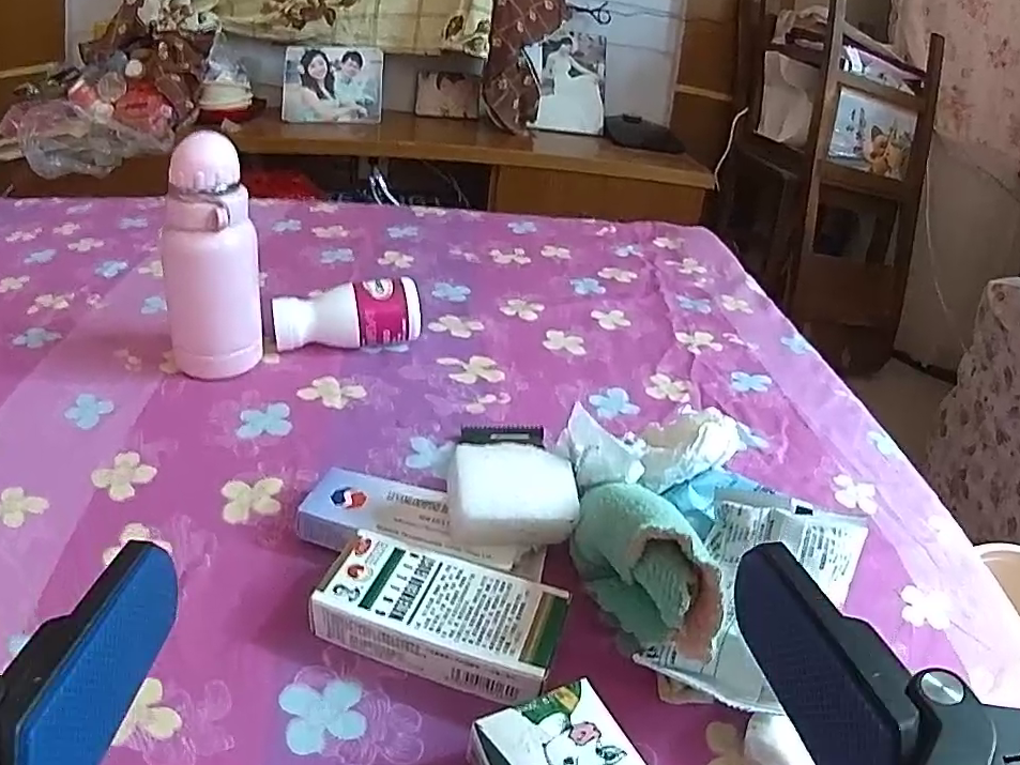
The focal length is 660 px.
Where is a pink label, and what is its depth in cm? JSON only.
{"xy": [383, 314], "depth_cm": 47.9}
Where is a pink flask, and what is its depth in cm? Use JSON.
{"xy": [210, 262], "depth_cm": 40.5}
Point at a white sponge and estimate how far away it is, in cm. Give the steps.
Position in the image: (513, 498)
Endpoints: (447, 497), (578, 497)
Apparent size = 578 - 447 = 131 px
Physical size ~ 6.1 cm
Distance = focal length * physical size / apparent size = 660 * 6.1 / 131 = 30.7 cm
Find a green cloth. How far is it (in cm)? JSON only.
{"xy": [641, 562], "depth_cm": 24.5}
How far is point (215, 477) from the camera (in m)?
0.360
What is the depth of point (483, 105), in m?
1.666
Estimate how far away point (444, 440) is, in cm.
41.2
